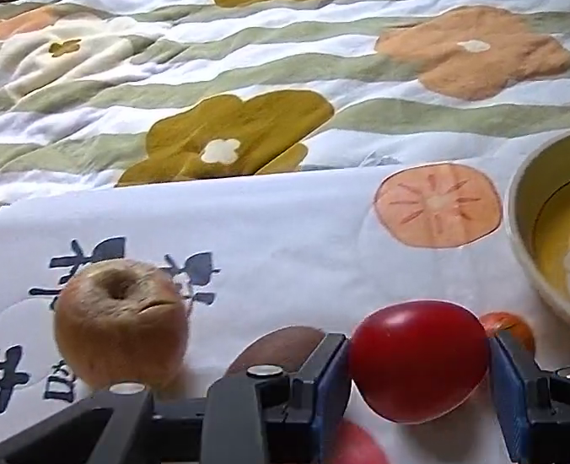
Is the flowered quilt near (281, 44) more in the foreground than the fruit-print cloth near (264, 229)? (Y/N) N.
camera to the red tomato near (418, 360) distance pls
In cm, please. 13.5 cm or so.
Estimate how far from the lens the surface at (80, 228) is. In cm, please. About 44.0 cm from the camera.
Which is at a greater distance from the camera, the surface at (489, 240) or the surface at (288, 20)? That would be the surface at (288, 20).
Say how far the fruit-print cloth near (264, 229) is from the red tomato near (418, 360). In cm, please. That's roughly 28.3 cm.
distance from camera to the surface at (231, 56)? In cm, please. Depth: 98.8 cm.
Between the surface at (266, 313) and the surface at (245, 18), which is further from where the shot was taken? It's the surface at (245, 18).
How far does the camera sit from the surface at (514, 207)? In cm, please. Maybe 34.3 cm.
